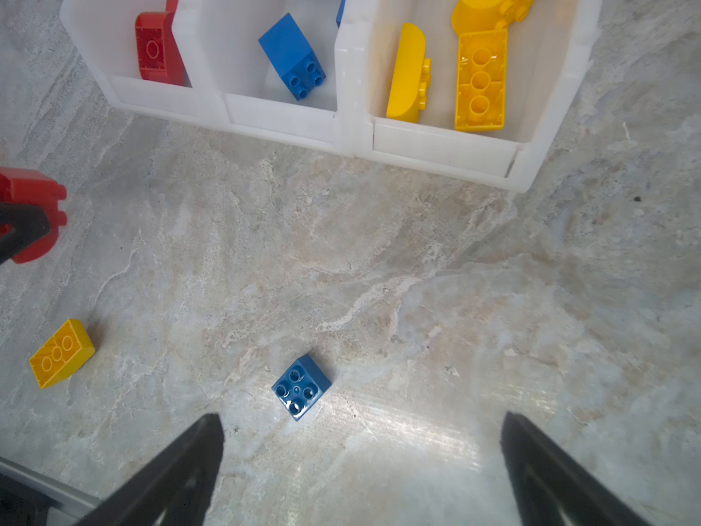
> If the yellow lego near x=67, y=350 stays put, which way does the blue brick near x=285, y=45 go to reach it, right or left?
left
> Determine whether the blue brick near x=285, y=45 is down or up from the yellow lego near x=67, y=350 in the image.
up
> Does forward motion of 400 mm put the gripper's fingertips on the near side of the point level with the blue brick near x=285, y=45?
Nope.
